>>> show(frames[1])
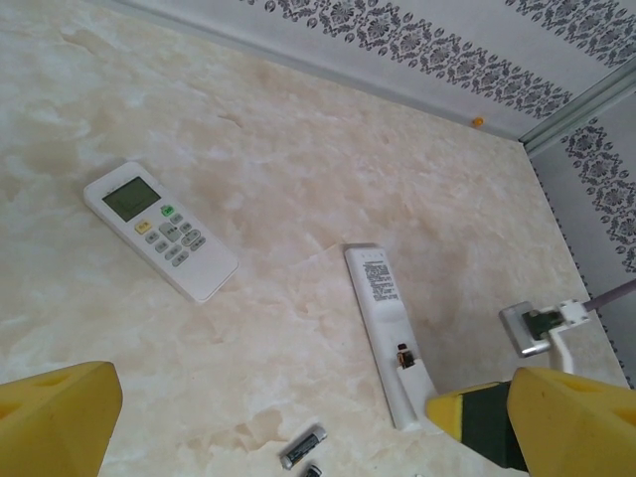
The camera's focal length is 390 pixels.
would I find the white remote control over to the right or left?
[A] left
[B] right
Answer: [A] left
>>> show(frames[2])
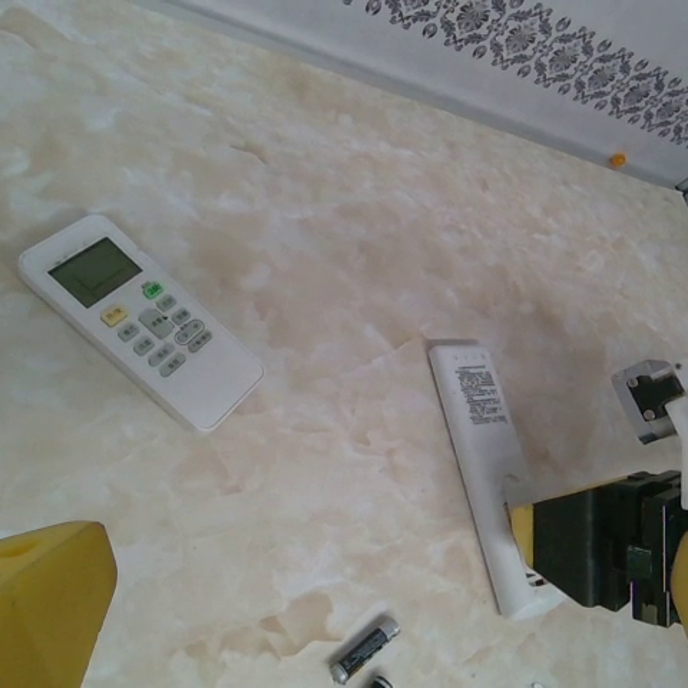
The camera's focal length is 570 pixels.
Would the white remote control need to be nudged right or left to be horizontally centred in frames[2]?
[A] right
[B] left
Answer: [A] right
